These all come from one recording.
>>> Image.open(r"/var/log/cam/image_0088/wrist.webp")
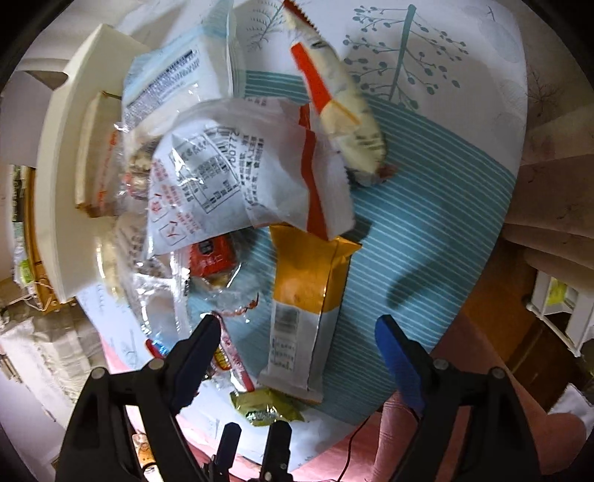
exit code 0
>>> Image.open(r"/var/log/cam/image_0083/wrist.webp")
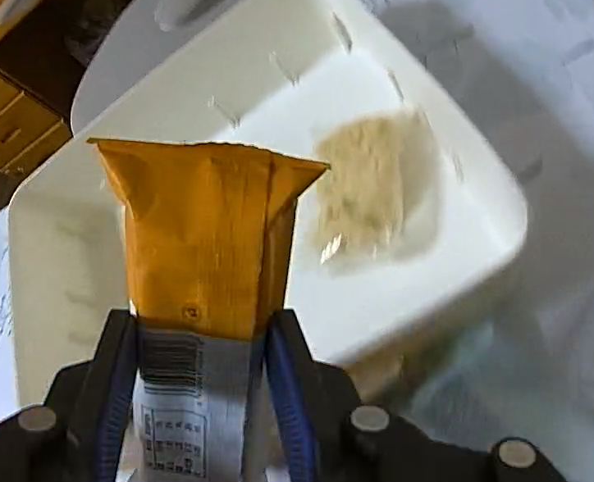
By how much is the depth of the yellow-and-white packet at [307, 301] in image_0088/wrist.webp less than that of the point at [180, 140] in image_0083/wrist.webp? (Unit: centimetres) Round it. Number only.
28
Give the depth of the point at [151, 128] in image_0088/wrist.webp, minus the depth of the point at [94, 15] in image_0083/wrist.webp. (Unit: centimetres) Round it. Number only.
-131
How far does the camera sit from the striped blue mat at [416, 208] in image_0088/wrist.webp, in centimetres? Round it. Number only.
12
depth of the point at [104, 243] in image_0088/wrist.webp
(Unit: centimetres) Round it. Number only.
18
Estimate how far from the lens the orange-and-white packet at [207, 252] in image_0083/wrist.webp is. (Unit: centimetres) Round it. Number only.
11
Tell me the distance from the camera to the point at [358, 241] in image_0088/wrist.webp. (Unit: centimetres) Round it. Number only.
13
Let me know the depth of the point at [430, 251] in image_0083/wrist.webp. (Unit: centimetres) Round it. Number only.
30
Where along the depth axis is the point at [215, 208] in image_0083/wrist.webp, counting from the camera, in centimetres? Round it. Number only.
11
